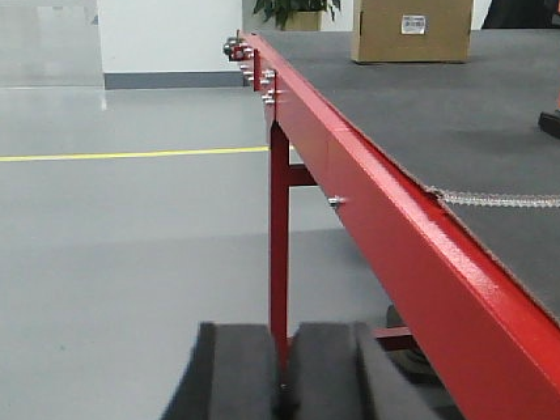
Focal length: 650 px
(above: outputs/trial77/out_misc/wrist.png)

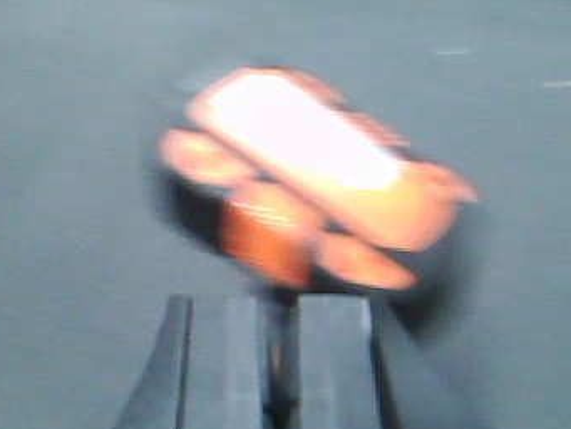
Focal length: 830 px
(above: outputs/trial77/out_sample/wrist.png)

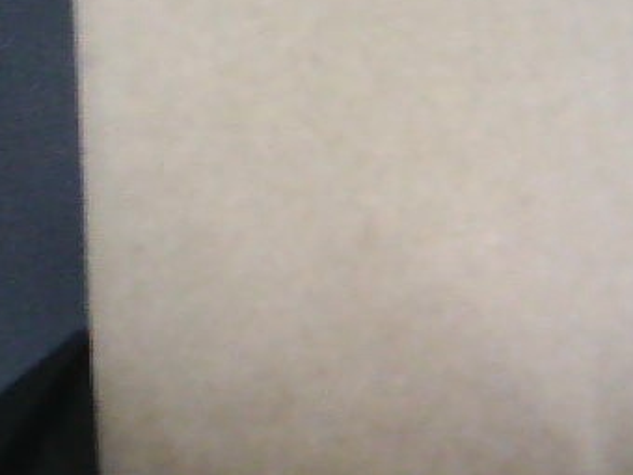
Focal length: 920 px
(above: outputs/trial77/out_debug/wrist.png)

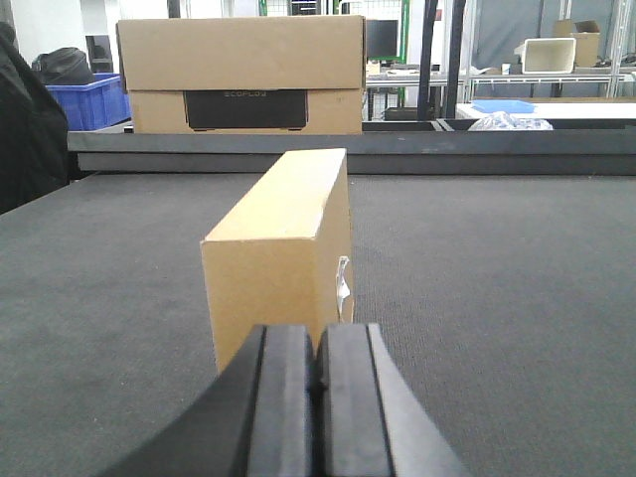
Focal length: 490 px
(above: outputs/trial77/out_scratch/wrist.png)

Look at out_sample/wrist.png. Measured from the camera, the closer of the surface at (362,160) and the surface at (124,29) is the surface at (362,160).
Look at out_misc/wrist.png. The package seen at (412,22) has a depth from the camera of 1025 mm.
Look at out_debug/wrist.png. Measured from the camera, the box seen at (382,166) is 76 mm away.
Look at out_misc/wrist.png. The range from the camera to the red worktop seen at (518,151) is 738 mm.
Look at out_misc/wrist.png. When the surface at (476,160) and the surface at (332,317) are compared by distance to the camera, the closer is the surface at (476,160).
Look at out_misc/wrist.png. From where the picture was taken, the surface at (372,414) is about 94 mm away.
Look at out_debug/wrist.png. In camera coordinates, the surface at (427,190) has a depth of 76 mm.
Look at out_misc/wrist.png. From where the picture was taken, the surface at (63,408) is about 1443 mm away.
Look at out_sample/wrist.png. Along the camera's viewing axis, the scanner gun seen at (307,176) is 254 mm out.
